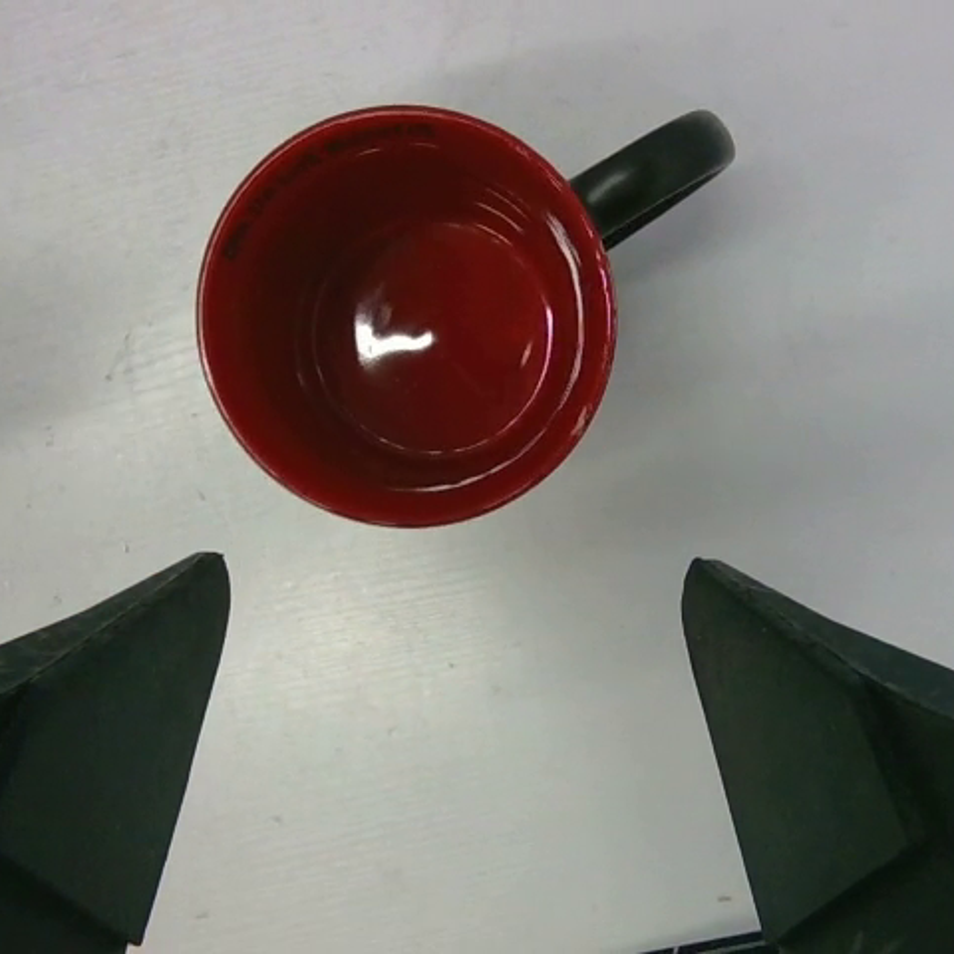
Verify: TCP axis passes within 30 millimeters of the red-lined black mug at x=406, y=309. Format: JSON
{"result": false}
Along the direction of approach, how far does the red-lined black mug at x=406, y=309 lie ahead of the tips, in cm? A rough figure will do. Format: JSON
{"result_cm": 15}
